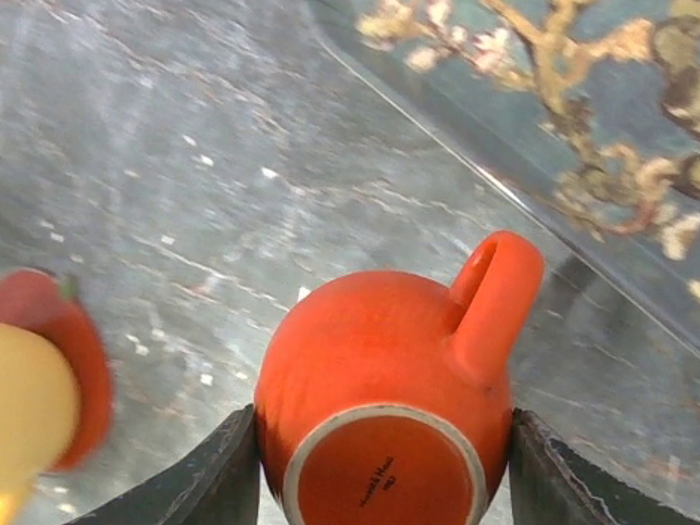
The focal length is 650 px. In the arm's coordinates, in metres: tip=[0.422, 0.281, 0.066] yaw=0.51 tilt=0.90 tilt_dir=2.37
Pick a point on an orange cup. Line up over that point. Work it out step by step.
Orange cup: pixel (382, 400)
Going straight down, the gripper lands at: (388, 423)
Offset right in the picture ~ 0.011 m
Offset up in the picture ~ 0.009 m
Picture right, in the arm's axes = (cos(yaw), sin(yaw)) = (cos(0.51), sin(0.51)) = (0.873, 0.488)
Picture up, in the arm's axes = (-sin(yaw), cos(yaw)) = (-0.488, 0.873)
Move = offset right * picture right + offset up * picture up = 0.011 * (0.873, 0.488) + 0.009 * (-0.488, 0.873) = (0.005, 0.013) m
Goal = tip + move = (0.422, 0.281) + (0.005, 0.013) = (0.427, 0.294) m
Length of the move = sqrt(0.005**2 + 0.013**2) = 0.014 m
Already lined up (within 0.02 m)? 0.014 < 0.02, so yes
